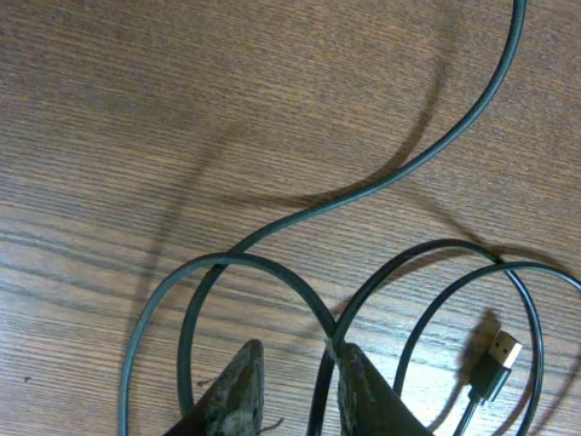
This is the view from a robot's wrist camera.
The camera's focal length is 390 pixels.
Measured from the camera, point <102, 119> is 16.1 centimetres away.
The scene depth at point <236, 390> is 6.8 centimetres.
The distance between the lens and point <357, 406> is 6.6 centimetres.
Looking through the camera, point <456, 406> is about 18.5 centimetres away.
